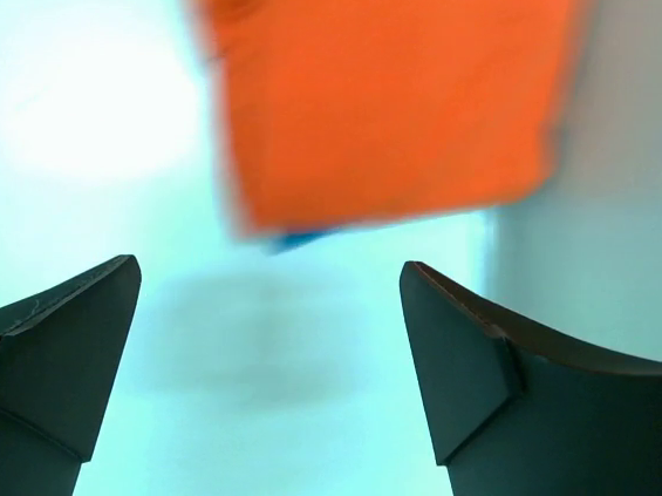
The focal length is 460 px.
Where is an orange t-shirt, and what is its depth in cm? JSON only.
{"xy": [350, 86], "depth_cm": 31.1}
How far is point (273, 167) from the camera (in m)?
0.314
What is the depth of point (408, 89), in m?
0.316
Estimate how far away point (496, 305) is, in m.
0.104
